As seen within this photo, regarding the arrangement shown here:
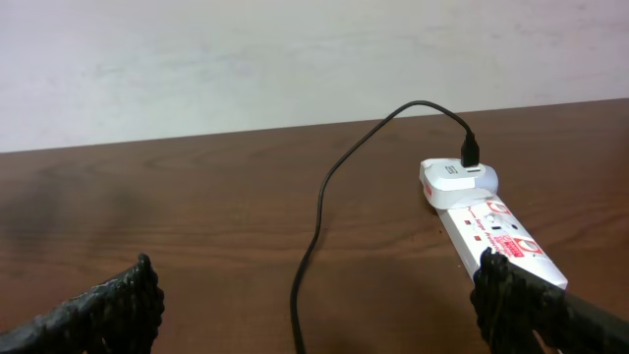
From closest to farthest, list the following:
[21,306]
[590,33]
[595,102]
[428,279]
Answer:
[428,279] → [21,306] → [590,33] → [595,102]

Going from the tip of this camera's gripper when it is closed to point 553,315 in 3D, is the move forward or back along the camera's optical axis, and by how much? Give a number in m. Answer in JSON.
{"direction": "back", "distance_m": 0.030}

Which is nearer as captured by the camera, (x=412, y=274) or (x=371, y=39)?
(x=412, y=274)

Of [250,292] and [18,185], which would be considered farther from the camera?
[18,185]

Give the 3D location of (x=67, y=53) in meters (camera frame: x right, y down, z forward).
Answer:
(-0.425, -0.212, 0.549)

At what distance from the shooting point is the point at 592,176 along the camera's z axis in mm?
390

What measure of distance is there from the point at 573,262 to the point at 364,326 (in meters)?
0.204

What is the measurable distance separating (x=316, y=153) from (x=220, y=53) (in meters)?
0.242

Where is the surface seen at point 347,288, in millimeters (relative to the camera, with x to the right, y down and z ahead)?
(33, 103, 291)

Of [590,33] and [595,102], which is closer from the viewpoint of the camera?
[590,33]

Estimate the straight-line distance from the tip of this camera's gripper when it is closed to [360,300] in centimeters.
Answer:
20.4

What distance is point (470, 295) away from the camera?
27.2 centimetres

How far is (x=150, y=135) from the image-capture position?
629 mm

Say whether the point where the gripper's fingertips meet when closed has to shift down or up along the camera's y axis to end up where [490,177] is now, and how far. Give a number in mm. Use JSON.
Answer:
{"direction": "up", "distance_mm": 33}

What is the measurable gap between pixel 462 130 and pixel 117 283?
0.543 meters

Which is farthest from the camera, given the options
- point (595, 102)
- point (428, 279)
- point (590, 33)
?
point (595, 102)

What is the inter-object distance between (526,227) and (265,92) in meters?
0.447

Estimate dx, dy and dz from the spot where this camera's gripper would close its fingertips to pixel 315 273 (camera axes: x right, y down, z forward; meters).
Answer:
(0.004, 0.061, 0.215)

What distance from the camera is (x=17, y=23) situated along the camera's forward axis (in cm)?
52.6

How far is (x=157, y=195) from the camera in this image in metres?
0.461

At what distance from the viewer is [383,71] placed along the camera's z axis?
1.842 feet

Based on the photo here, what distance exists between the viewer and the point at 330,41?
0.537 m

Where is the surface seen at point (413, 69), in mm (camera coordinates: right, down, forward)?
(178, -186, 558)

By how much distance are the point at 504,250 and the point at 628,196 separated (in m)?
0.205

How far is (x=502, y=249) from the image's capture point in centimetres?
27.8

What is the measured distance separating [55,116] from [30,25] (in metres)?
0.163

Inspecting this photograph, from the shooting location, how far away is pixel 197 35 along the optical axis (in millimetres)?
530
